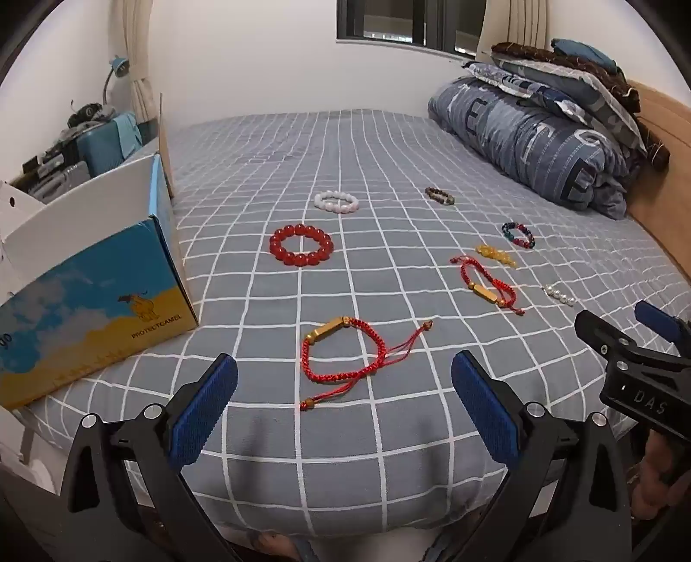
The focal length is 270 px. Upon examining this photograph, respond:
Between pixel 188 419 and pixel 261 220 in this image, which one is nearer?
pixel 188 419

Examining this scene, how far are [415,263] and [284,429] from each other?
0.214 m

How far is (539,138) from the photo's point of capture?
0.472 metres

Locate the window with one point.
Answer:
(406,22)

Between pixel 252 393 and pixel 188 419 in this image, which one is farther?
pixel 252 393

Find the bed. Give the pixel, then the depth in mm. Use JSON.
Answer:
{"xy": [388, 151], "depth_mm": 748}

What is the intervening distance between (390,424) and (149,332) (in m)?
0.208

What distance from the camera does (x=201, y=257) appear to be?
286 mm

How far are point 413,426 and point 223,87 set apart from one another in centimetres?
143.1

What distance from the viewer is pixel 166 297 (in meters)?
0.179

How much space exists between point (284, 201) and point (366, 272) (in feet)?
0.708

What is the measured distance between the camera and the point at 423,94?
100.6cm

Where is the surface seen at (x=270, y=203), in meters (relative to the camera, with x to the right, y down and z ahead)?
(-0.117, -0.129, 0.401)

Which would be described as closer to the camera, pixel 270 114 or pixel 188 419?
pixel 188 419

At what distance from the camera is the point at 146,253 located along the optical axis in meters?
0.149

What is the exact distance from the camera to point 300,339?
0.199 metres

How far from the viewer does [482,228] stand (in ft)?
1.182

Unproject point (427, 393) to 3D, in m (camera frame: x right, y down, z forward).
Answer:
(0.058, 0.075, 0.165)

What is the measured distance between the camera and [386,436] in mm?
144
